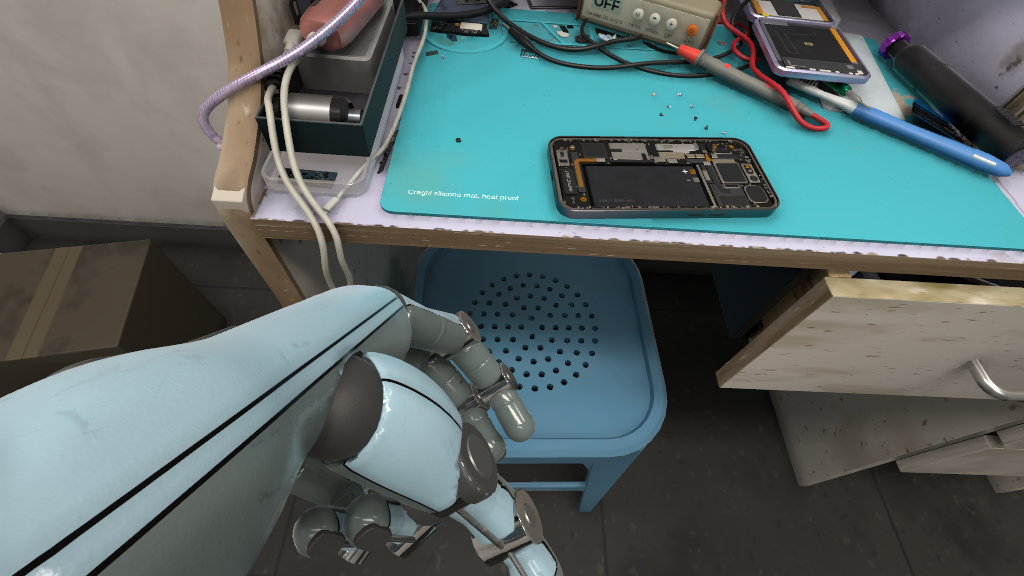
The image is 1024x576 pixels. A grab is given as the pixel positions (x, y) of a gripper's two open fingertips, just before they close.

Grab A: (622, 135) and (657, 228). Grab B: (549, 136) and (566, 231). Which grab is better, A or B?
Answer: A

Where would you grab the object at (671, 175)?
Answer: [[642, 135], [676, 229]]

